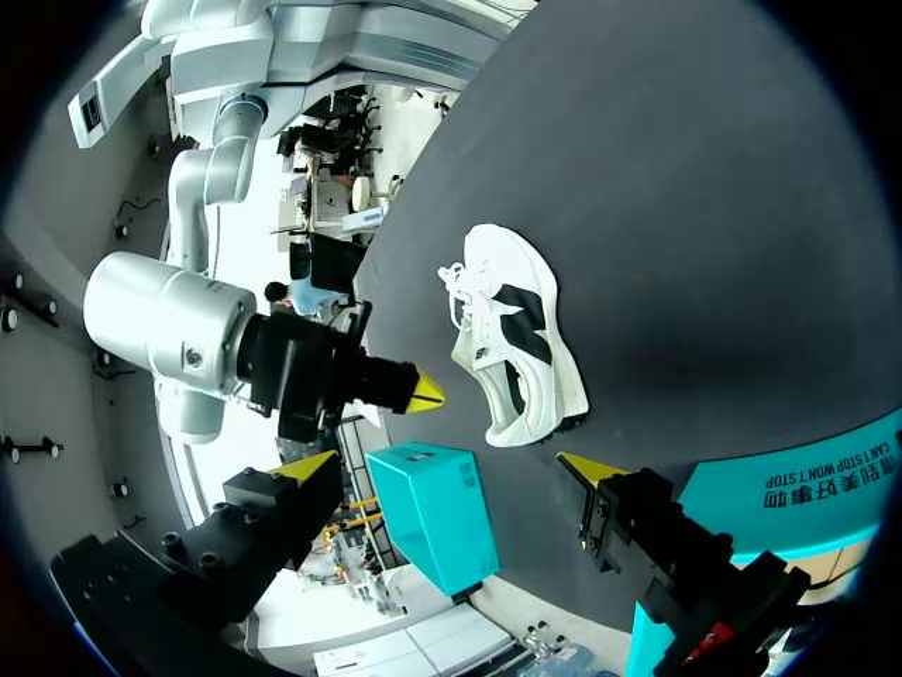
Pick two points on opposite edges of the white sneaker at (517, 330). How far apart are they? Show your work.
Real size ≈ 12.8 cm
Opposite edges: (453, 348), (556, 320)
Size in the image = √((556 − 453)² + (348 − 320)²) = 107 px
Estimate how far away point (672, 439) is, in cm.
22.7
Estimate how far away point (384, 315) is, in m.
0.892
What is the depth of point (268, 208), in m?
3.069
